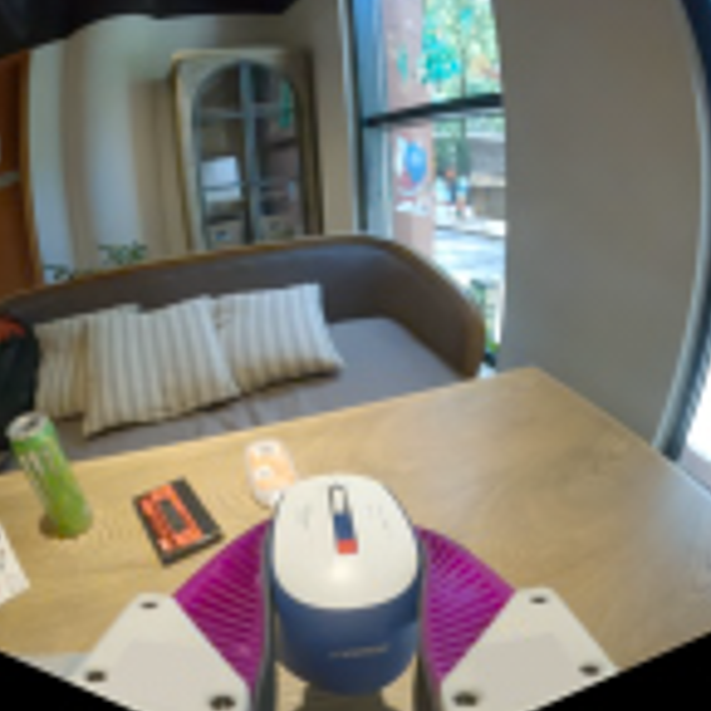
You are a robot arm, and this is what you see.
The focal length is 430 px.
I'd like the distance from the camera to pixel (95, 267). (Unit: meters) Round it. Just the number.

2.40

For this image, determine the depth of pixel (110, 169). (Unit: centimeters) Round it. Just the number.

222

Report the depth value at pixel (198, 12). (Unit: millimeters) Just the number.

2114

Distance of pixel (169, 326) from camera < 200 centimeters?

Yes

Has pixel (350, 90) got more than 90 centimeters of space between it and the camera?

Yes

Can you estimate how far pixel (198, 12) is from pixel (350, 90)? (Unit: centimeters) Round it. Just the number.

144

